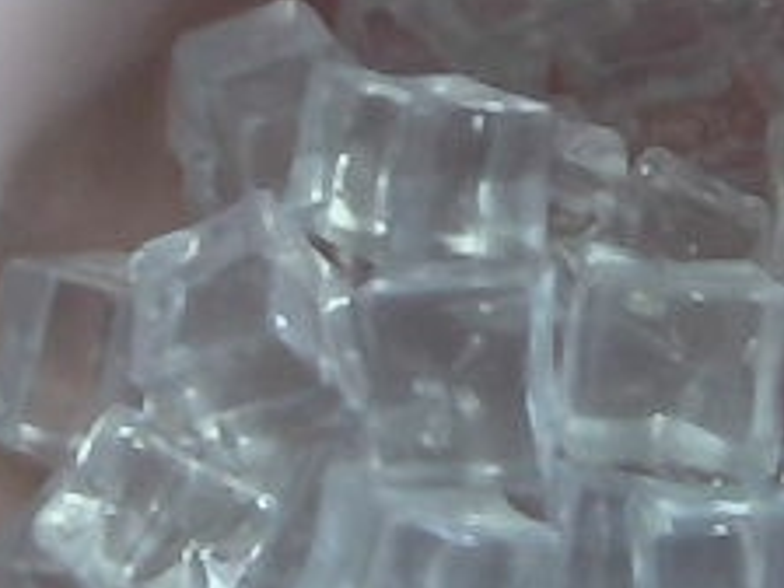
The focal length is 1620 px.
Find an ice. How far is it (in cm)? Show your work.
Pixel: (57, 362)
Edges: (49, 257), (49, 463)
Apparent size = 463 - 257 = 206 px
Physical size ≈ 2.6 cm
Depth = focal length × physical size / apparent size = 1620 × 2.6 / 206 = 20.4 cm
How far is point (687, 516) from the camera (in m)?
0.185
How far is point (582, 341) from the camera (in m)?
0.193
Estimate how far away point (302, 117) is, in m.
0.198
